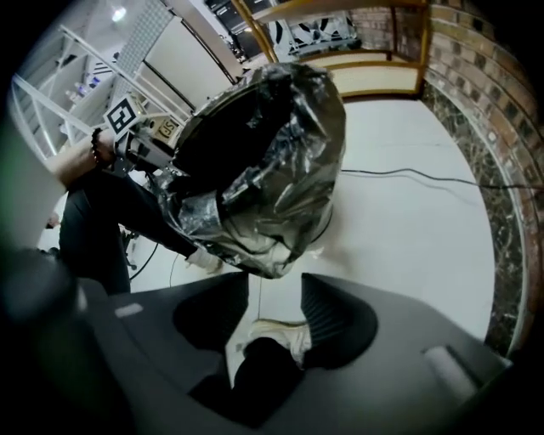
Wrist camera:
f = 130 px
Q1. From the camera's point of view, which is nearer: the point at <388, 190> or the point at <369, 279>?
A1. The point at <369, 279>

Q2. Is the camera more than 5 in away from the point at <382, 250>?
A2. Yes

Q3. How much is the distance from the point at <365, 246> to the point at <380, 246>? (Unit: inches)
A3. 1.6 in

Q4. Is the point at <380, 246> or the point at <191, 271> the nearer one?
A4. The point at <380, 246>

Q5. depth of the point at <331, 273>
(Unit: inches)
A5. 11.3 in

Q6. How far from the camera would you say the point at <365, 246> is? (Unit: inches)
A6. 10.8 in

Q7. Find the real distance, not the image one, between the point at <369, 279> and the point at <331, 273>. (Unit: inches)
A7. 3.7 in

